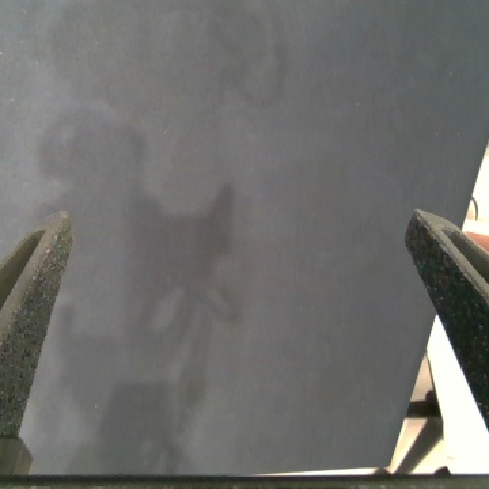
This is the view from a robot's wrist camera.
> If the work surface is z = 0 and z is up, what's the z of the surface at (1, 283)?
The surface at (1, 283) is 0.199 meters above the work surface.
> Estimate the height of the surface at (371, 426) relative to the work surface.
Measured up from the work surface, the surface at (371, 426) is at 0.000 meters.
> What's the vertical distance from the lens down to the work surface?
The lens's height over the work surface is 0.296 meters.
